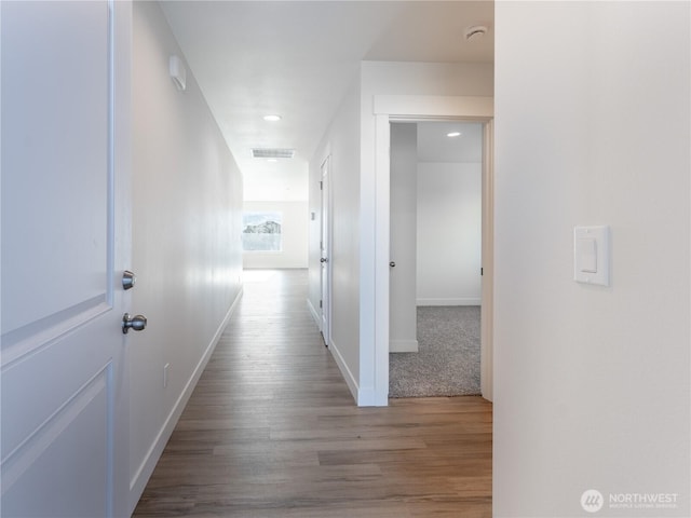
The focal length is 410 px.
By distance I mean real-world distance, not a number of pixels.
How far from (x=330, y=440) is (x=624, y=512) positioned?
1791 mm

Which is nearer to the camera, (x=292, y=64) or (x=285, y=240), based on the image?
(x=292, y=64)

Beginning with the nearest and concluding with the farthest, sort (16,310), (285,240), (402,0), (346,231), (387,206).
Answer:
(16,310)
(402,0)
(387,206)
(346,231)
(285,240)

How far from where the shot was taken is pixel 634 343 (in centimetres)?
70

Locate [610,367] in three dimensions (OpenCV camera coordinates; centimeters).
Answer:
(49, 20, 76)

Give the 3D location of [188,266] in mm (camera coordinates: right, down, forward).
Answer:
(-1092, 49, 2836)

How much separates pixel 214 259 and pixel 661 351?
4.05 meters

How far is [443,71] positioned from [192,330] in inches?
102

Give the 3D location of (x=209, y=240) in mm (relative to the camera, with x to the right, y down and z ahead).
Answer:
(-1295, -181, 3898)

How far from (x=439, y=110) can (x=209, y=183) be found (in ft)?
7.14

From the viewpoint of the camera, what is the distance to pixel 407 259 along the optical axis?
167 inches

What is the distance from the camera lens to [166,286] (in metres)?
2.24

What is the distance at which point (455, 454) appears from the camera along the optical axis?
7.16 ft

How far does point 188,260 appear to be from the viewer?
284cm

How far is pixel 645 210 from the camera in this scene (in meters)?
0.68

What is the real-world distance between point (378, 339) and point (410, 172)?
2.02m

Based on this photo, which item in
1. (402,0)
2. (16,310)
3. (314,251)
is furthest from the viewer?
(314,251)

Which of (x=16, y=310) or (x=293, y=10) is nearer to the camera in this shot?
(x=16, y=310)

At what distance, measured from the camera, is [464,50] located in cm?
265

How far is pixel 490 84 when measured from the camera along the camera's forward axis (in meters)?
2.93

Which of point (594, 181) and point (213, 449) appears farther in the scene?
point (213, 449)

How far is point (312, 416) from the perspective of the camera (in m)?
2.64

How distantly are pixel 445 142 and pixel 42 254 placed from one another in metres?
5.49
